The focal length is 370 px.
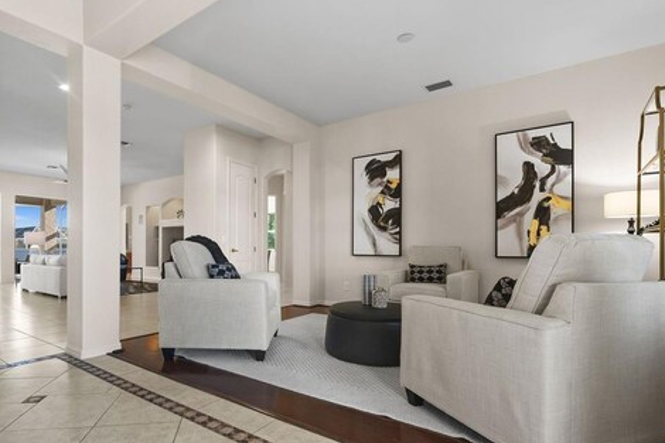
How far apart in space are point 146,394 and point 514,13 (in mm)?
4059

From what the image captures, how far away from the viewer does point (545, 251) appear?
1.66 m

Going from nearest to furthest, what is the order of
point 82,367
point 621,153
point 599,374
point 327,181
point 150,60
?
point 599,374 → point 82,367 → point 150,60 → point 621,153 → point 327,181

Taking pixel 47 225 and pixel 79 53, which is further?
pixel 47 225

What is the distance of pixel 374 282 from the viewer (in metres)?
3.26

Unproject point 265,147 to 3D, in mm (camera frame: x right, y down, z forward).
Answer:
(-1276, -1321, 6769)

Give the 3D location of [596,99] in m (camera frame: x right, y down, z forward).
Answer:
(2.70, -1.24, 4.28)

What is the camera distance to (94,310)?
2802mm

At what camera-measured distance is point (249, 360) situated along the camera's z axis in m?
2.83

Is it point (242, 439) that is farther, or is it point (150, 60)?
point (150, 60)

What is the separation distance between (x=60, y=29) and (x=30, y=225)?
35.7ft

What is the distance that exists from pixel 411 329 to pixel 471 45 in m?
3.09

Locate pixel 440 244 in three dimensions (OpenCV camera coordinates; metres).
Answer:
(1.38, 0.32, 5.04)

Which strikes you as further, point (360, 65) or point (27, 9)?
point (360, 65)

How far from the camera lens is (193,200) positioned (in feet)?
19.6

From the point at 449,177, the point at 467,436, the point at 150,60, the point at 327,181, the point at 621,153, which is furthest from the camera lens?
the point at 327,181

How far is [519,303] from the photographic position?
167 centimetres

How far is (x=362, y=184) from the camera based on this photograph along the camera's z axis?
5.67 m

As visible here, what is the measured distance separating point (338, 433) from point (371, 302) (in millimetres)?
1507

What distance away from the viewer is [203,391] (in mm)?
2179

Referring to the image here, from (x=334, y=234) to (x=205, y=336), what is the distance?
11.0ft

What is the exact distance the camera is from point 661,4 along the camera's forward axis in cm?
341

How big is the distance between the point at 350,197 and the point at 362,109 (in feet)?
4.18
